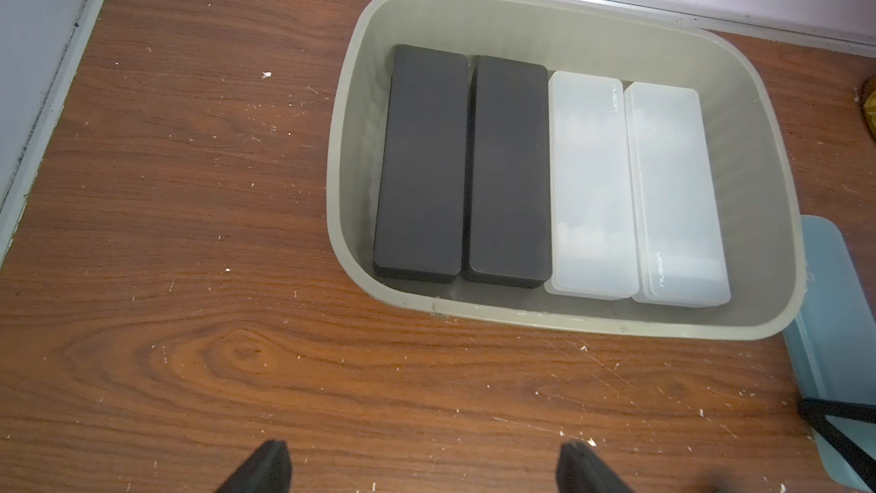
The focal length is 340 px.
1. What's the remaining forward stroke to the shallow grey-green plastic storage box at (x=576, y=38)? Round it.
12 inches
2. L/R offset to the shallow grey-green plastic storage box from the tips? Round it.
right by 6 inches
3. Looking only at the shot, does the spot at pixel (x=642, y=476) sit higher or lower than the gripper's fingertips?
lower
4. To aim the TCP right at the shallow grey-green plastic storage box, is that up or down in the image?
up
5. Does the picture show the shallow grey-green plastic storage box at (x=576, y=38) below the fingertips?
no
